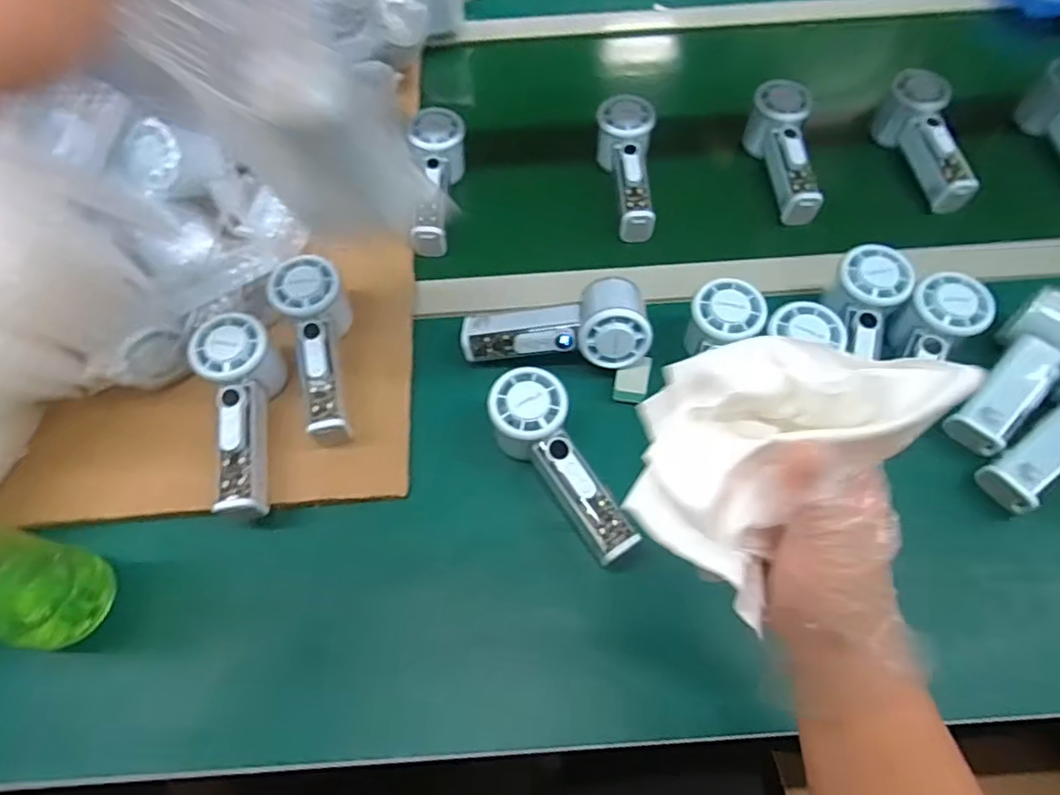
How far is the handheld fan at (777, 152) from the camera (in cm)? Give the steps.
Edge pixels: (773, 79), (792, 226)
Actual span ≈ 15.0 cm
Span in pixels = √((792 - 773)² + (226 - 79)²) = 148 px
Focal length ≈ 600 px
Distance from the camera = focal length · actual span / span in pixels = 600 · 15.0 / 148 = 60.8 cm
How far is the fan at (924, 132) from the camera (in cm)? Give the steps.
Edge pixels: (902, 70), (945, 214)
Actual span ≈ 15.1 cm
Span in pixels = √((945 - 902)² + (214 - 70)²) = 150 px
Distance from the camera = focal length · actual span / span in pixels = 600 · 15.1 / 150 = 60.4 cm
